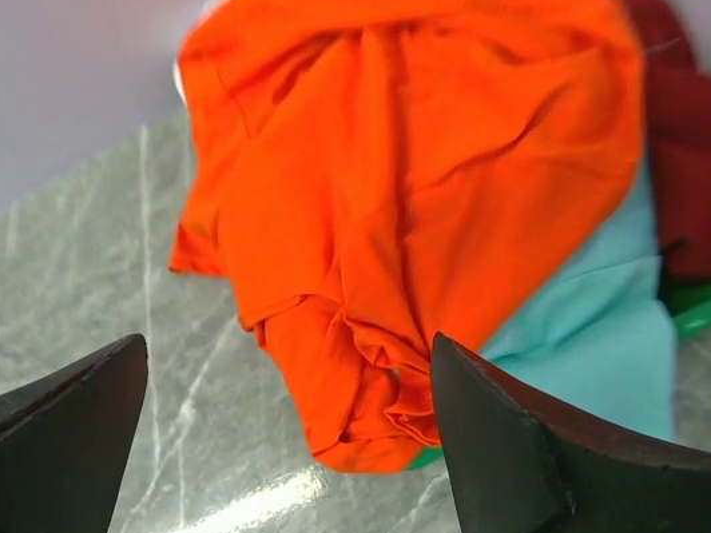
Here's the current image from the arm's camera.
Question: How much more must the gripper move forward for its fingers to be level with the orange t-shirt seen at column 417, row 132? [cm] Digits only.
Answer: 17.5

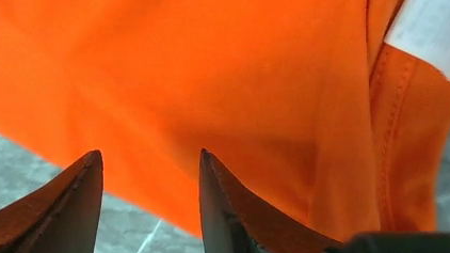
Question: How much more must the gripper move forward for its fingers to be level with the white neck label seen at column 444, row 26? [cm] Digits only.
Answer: 1.9

